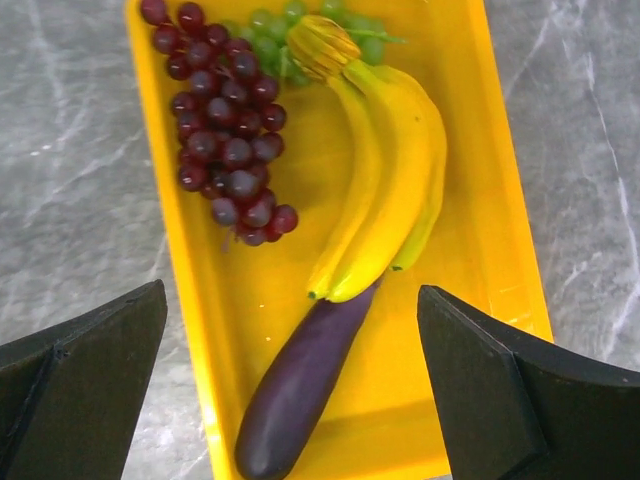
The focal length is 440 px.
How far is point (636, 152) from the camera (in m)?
0.368
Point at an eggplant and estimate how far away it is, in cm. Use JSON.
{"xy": [296, 385], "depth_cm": 30.5}
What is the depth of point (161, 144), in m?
0.294
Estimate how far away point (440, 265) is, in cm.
35.9
